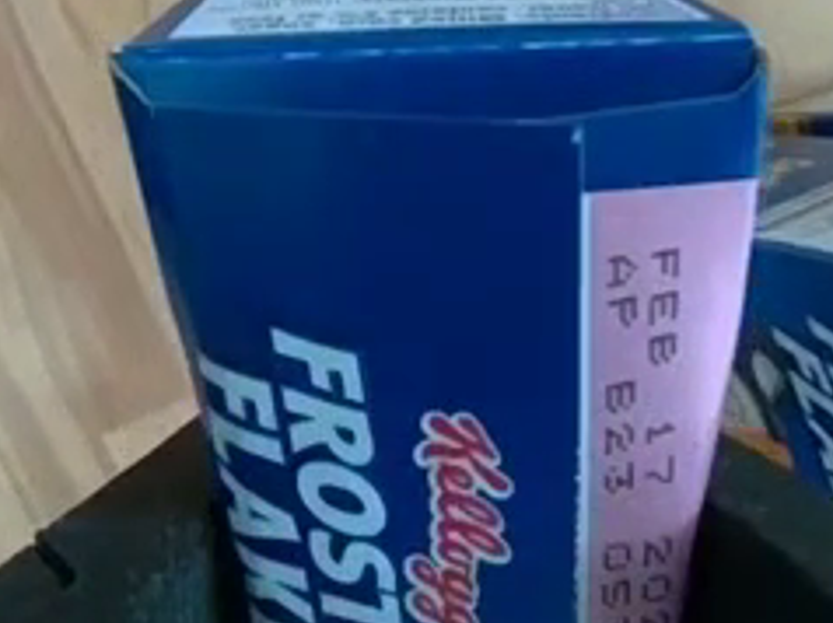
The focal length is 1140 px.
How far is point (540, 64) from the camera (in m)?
0.070
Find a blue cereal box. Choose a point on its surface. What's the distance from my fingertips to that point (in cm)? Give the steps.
Where the fingertips would meet: pixel (450, 440), depth: about 10.9 cm
Blue cereal box: pixel (446, 110), depth: about 7.1 cm
Ahead = object depth - fingertip depth = 7.1 - 10.9 = -3.8 cm
Right of the fingertips: about -0.4 cm
Down from the fingertips: about -2.7 cm
Total distance = sqrt(ahead^2 + right^2 + down^2) = sqrt((-3.8)^2 + (-0.4)^2 + (-2.7)^2) = 4.7 cm
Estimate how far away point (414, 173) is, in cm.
6.8
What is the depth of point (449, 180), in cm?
6.8
